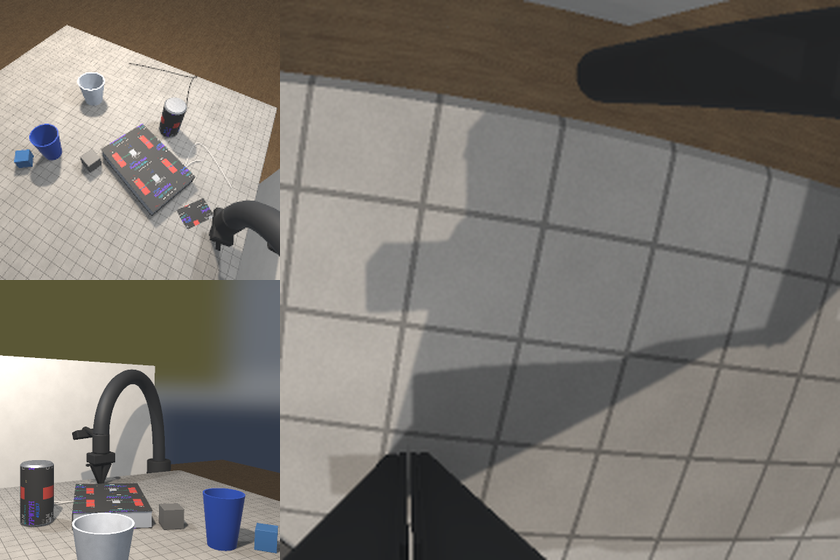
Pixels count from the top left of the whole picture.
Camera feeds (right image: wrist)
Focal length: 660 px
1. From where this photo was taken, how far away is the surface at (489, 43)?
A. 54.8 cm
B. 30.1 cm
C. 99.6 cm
C
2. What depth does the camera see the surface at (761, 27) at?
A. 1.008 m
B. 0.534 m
B
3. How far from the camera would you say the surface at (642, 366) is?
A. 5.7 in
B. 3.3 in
A
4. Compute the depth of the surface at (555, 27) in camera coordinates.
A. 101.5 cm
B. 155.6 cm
A
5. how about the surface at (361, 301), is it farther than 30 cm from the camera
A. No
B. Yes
A
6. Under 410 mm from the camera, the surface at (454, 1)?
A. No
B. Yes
A
